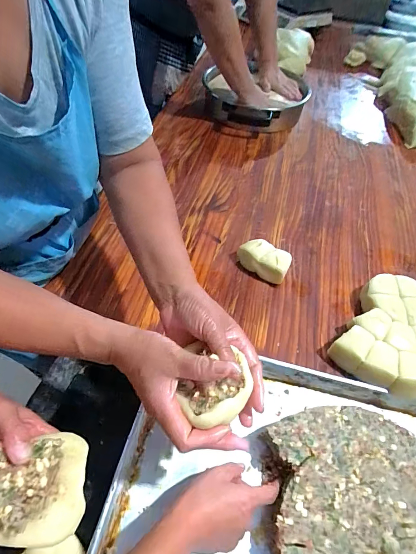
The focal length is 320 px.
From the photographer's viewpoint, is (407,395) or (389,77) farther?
(389,77)

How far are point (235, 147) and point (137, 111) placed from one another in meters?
0.54

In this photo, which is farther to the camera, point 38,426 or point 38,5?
point 38,426

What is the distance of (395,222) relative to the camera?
75.9 cm

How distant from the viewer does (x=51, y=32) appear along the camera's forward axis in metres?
0.30

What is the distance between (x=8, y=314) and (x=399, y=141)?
45.38 inches

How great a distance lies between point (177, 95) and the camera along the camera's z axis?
40.32 inches

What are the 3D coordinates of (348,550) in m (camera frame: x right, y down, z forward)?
(0.161, 0.314, 0.368)

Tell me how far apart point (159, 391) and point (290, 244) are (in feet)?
1.58

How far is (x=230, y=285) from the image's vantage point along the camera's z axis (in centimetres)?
60.7

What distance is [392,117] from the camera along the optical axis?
3.495ft

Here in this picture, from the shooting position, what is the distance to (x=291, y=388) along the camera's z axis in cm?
52.6

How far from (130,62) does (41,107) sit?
0.13 meters

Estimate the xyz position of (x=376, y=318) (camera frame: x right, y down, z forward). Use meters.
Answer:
(0.276, 0.068, 0.525)

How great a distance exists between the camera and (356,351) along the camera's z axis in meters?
0.49

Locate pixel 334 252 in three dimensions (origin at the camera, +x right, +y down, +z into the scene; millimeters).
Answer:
(269, -53, 684)

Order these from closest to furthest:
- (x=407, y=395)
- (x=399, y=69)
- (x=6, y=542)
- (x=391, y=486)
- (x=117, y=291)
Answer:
(x=6, y=542), (x=391, y=486), (x=407, y=395), (x=117, y=291), (x=399, y=69)

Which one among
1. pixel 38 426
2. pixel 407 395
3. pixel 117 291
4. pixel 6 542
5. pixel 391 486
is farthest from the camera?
pixel 117 291

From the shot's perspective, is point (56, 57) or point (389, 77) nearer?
point (56, 57)

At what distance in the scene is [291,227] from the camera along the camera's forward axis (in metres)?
0.72

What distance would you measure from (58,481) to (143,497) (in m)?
0.16

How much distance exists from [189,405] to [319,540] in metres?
0.24

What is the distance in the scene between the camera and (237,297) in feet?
1.95
